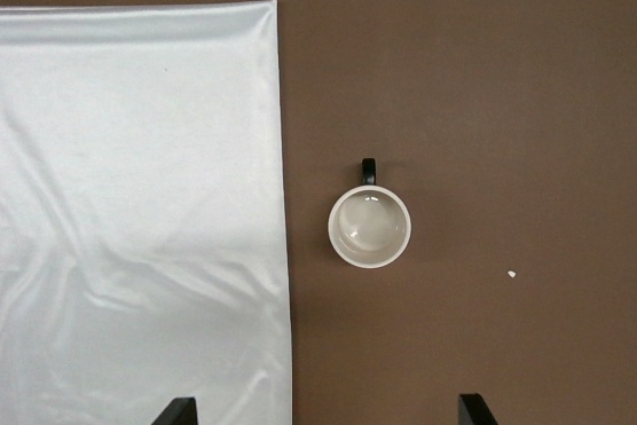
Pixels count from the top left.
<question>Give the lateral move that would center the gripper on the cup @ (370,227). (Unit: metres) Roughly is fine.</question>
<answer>Looks like 0.03 metres right.</answer>
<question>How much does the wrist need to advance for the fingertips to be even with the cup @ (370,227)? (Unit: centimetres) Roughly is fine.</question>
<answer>Close to 44 centimetres.</answer>
